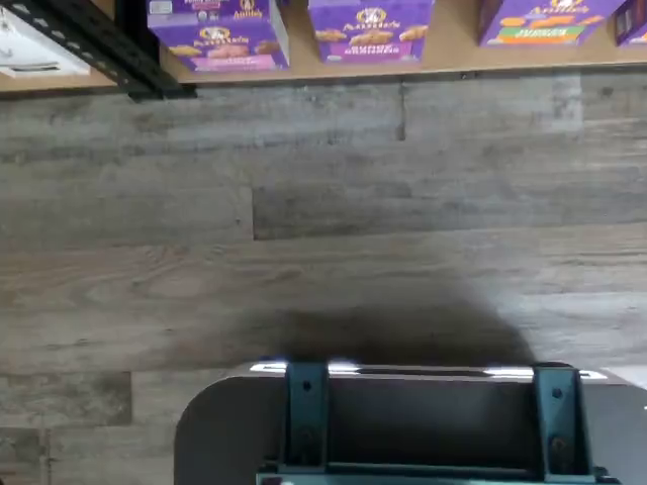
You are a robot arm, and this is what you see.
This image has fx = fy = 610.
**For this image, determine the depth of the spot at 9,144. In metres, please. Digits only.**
0.977

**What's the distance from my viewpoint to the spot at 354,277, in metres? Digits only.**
0.931

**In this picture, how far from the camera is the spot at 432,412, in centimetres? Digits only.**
60.1

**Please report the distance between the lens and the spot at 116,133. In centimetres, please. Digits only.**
96.6

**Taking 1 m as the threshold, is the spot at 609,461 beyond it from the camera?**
No.

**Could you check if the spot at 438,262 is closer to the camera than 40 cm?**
No.

